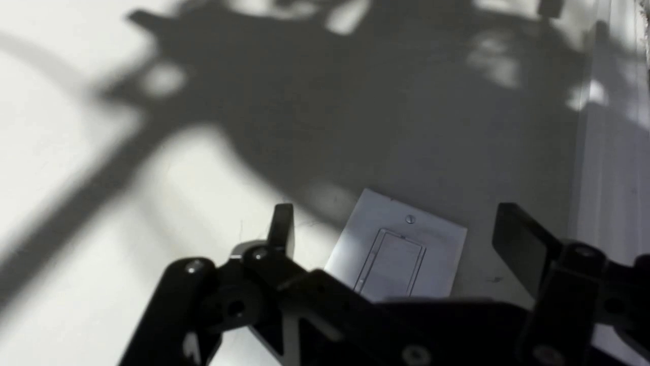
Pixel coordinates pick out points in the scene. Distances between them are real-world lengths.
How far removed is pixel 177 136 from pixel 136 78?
0.090 meters

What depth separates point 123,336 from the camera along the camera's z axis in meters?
0.224

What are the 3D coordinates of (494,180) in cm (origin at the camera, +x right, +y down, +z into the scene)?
(13.4, -0.3, 30.0)

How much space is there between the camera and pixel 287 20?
417 millimetres

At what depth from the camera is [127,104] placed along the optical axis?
333mm

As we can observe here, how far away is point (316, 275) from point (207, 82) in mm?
304

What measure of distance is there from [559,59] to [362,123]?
9.49 inches

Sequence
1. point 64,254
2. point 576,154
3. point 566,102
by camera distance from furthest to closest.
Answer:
point 566,102
point 576,154
point 64,254

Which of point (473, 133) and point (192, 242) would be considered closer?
point (192, 242)

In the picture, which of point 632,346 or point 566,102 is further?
point 566,102

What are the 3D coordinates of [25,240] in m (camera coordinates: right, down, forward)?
(-0.210, 0.039, 0.259)

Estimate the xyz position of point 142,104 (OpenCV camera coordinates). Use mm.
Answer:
(-165, -70, 333)

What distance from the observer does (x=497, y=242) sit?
15.9 centimetres

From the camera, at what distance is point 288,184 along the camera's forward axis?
11.38 inches

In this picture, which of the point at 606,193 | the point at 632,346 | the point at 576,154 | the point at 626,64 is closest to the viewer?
the point at 632,346

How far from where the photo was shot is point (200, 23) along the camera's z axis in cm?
40.5

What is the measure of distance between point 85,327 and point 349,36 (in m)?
0.350

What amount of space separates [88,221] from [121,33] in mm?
226

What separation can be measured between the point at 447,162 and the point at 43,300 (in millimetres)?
303

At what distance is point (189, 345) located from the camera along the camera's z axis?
0.081 metres

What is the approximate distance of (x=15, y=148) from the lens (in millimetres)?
302

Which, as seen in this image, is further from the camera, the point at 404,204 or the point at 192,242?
the point at 404,204

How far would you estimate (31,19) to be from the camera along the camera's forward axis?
0.395 m
